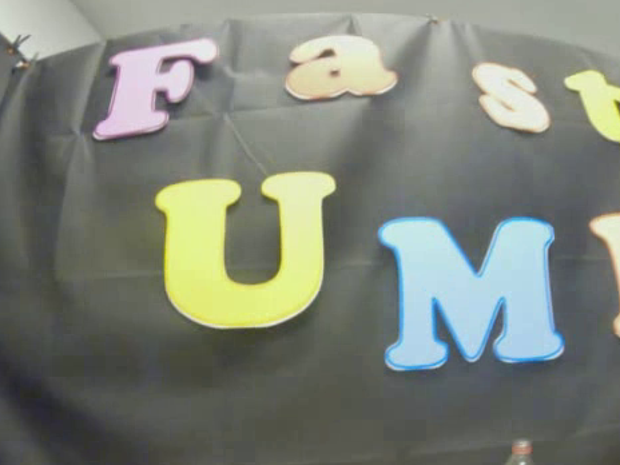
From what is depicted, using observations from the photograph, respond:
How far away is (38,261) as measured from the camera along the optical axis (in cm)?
79.0

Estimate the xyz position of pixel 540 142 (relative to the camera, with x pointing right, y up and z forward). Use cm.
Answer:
(55.7, 28.4, 92.5)

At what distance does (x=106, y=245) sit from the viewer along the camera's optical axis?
2.647ft

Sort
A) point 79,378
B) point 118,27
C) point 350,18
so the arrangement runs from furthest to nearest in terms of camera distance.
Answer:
point 118,27
point 350,18
point 79,378

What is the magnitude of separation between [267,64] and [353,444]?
0.981m

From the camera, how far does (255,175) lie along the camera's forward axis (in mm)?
873

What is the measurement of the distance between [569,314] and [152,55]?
1.222 metres

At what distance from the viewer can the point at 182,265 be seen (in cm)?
79.5

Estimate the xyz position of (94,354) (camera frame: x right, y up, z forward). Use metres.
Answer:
(-0.426, -0.255, 0.728)

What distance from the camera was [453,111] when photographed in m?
0.944

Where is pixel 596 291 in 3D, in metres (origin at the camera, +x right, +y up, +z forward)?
(0.627, -0.102, 0.775)

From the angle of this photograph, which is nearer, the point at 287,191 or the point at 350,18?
the point at 287,191

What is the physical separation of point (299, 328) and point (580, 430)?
0.646 m

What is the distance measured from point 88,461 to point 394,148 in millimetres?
983

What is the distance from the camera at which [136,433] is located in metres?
0.681

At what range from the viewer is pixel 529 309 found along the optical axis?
76.9 cm

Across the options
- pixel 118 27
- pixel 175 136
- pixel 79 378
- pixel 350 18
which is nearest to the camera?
pixel 79 378

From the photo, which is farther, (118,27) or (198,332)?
(118,27)

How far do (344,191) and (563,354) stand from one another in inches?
23.03

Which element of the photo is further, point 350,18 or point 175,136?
point 350,18

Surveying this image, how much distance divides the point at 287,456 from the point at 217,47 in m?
1.110

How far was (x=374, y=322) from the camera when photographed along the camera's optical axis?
76.7cm

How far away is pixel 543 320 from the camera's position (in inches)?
29.91
